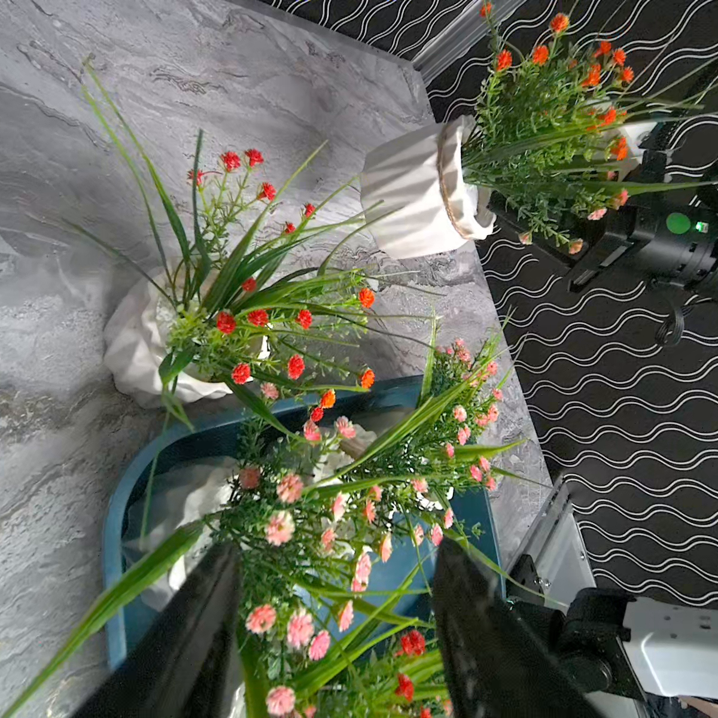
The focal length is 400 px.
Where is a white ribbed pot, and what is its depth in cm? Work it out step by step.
Pixel: (433, 213)
Opposite edges: (362, 204), (463, 181)
Size in the image = sqrt((463 - 362)^2 + (204 - 181)^2) = 104 px
Actual size ≈ 8.1 cm
Distance = focal length * actual size / size in the image = 400 * 8.1 / 104 = 31.2 cm
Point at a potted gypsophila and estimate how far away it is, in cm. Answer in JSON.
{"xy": [541, 148], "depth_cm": 27.3}
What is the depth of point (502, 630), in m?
0.06
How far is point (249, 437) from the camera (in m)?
0.22
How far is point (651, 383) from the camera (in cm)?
59.8
